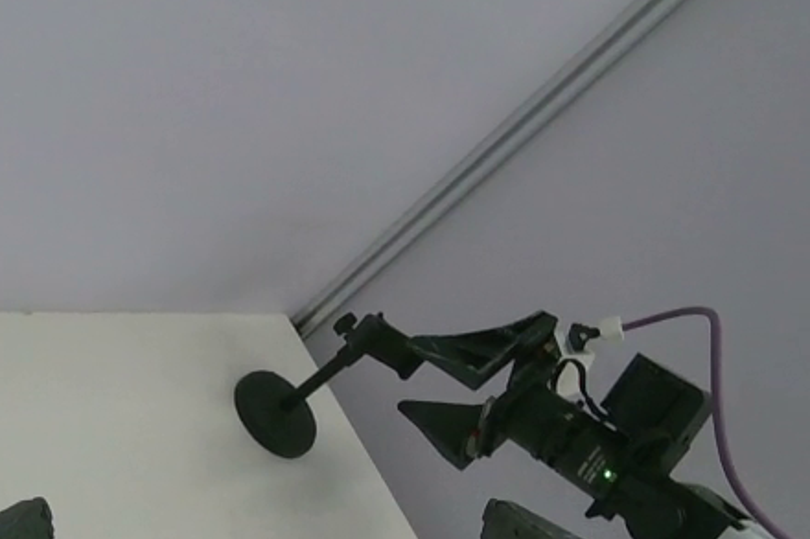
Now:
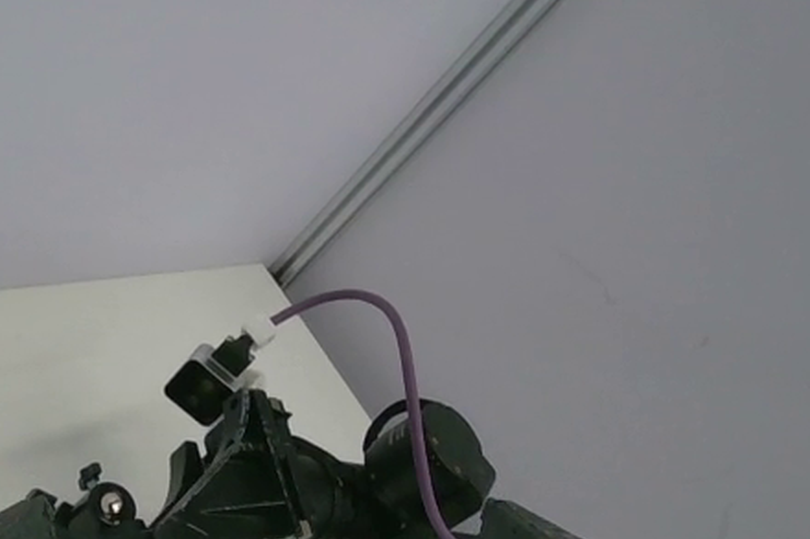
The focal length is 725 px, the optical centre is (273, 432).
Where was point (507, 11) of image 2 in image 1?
[532, 104]
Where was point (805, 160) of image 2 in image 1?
[797, 260]
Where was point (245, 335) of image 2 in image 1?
moved
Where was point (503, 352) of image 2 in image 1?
hidden
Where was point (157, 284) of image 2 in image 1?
[187, 321]
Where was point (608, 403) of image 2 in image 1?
hidden
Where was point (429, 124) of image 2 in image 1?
[454, 198]
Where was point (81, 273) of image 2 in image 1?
[120, 303]
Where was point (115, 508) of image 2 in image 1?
moved
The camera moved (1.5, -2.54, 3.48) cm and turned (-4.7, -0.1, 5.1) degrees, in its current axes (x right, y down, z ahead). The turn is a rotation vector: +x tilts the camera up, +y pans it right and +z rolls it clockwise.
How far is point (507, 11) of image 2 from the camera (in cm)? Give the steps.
Match in image 1: (532, 104)
Lens distortion: small
Without the rotation = (532, 104) rotated by (4.7, 0.1, -5.1) degrees = (510, 6)
Parallax in y = 6 - 11 = -5 px, too small to triangulate
Depth ≈ 71.5 cm
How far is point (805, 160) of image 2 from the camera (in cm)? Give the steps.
Match in image 1: (797, 260)
Lens distortion: too large to triangulate
Depth ≈ 62.0 cm
